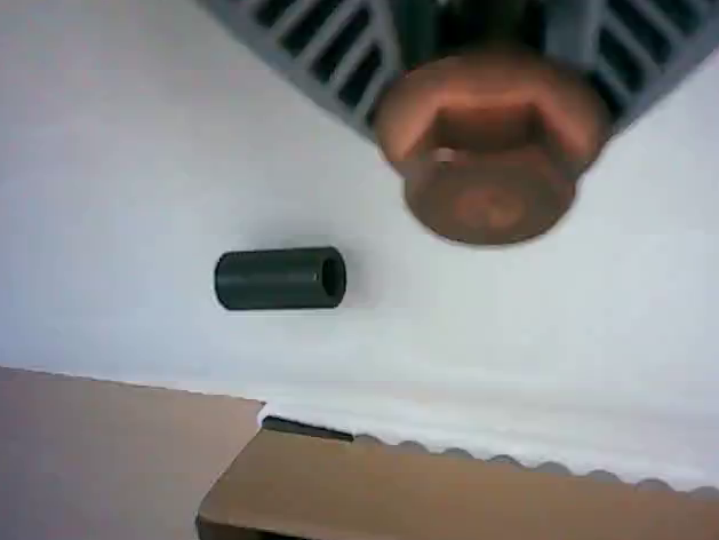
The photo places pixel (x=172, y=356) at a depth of twenty-three centimetres.
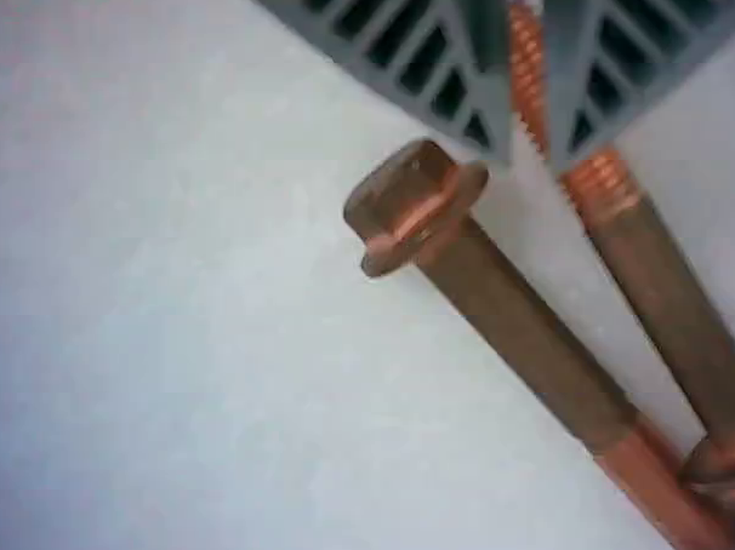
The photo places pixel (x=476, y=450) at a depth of sixteen centimetres.
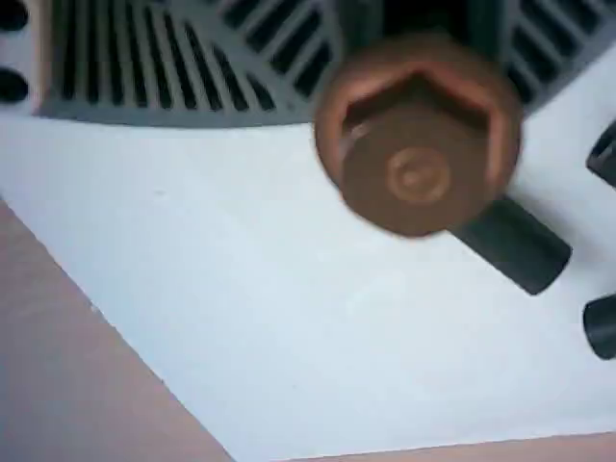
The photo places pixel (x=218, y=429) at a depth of nineteen centimetres.
